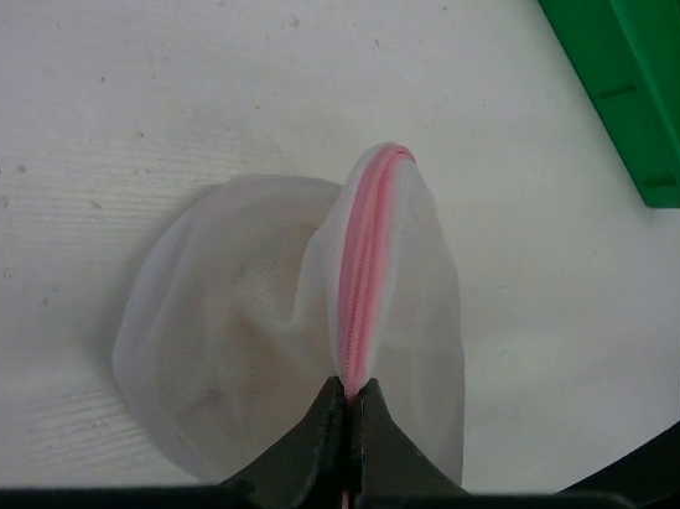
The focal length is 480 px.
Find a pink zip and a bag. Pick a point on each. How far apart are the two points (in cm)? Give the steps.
Pink zip: at (367, 248), depth ≈ 14.4 cm
Bag: at (286, 284), depth ≈ 27.6 cm
Gap across the image ≈ 5.2 cm
Depth gap = 27.6 - 14.4 = 13.2 cm
Straight-line distance = sqrt(gap across the image^2 + depth gap^2) = sqrt(5.2^2 + 13.2^2) = 14.2 cm
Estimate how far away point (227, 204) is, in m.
0.258
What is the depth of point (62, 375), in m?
0.219
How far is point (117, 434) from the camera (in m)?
0.235
